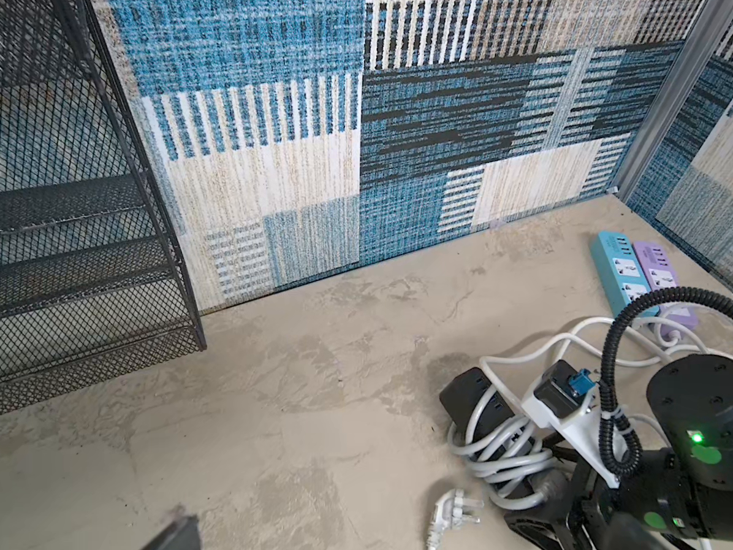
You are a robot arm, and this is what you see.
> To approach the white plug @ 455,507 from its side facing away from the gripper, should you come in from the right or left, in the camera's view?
Right.
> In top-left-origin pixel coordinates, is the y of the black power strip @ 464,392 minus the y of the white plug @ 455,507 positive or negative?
Negative.
